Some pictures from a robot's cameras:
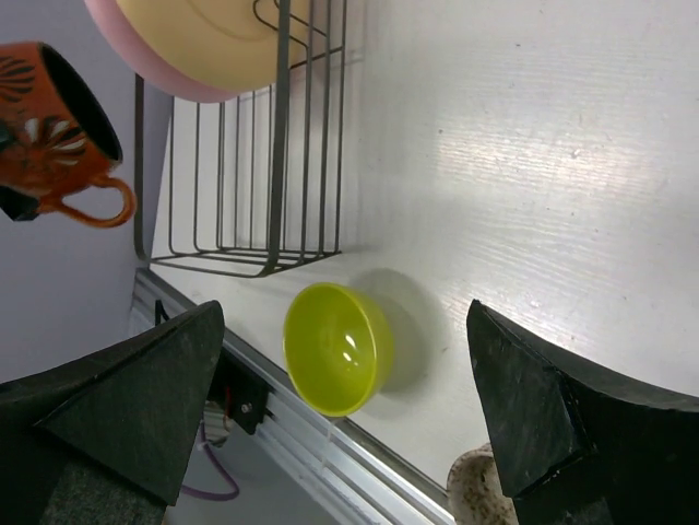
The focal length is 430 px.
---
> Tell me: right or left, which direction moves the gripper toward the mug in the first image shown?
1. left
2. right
1.
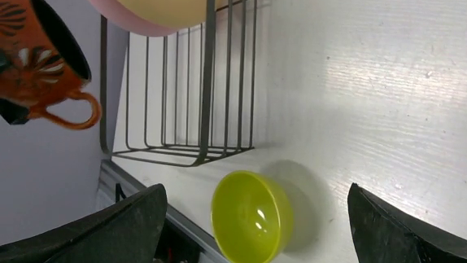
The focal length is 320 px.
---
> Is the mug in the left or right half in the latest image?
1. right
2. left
2.
